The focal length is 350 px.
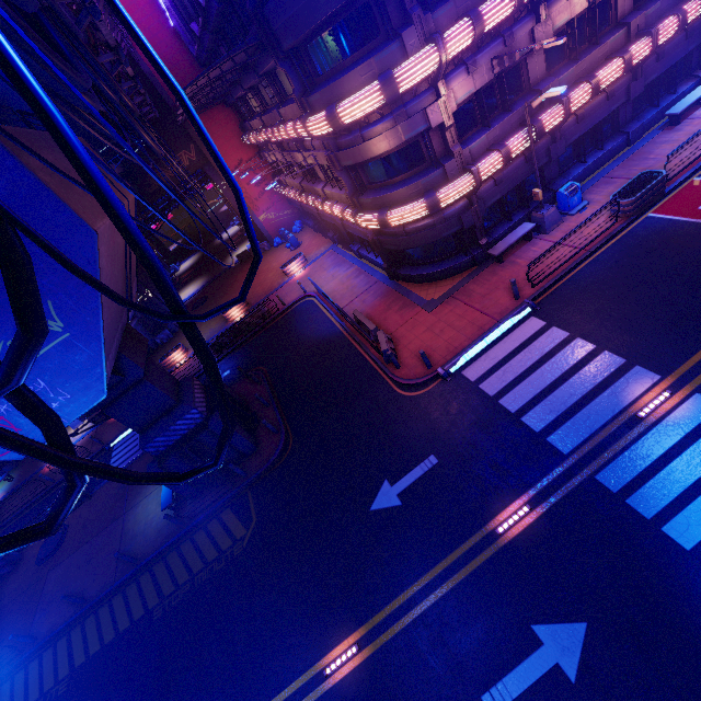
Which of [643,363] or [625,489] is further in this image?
[643,363]

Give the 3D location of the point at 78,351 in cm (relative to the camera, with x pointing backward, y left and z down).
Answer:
(-989, 768, 2)

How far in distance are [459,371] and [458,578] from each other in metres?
7.37

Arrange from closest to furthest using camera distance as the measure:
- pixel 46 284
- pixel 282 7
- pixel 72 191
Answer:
pixel 46 284, pixel 72 191, pixel 282 7

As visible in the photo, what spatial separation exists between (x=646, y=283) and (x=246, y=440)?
1758 cm

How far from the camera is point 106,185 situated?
4.66 feet

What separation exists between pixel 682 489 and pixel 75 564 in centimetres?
2538

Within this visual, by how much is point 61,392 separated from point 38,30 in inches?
356

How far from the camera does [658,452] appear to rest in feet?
30.9

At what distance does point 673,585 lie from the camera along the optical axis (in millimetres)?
7727

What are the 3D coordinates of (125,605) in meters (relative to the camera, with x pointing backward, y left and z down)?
(-14.87, 9.55, 10.80)

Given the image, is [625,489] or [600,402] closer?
[625,489]

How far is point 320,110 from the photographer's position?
14.7 metres

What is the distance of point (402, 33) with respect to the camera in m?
12.0

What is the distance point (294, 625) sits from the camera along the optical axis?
36.1ft

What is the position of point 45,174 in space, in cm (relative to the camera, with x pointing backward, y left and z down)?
(-866, 754, -435)

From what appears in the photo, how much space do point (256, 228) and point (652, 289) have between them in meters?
34.3

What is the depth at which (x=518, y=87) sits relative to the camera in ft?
50.9

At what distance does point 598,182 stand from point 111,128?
22298mm

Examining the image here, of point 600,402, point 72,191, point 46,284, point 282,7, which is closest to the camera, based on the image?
point 46,284

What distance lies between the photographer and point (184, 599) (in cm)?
1362

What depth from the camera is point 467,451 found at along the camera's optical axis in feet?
39.5

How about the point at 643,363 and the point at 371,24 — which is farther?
the point at 371,24
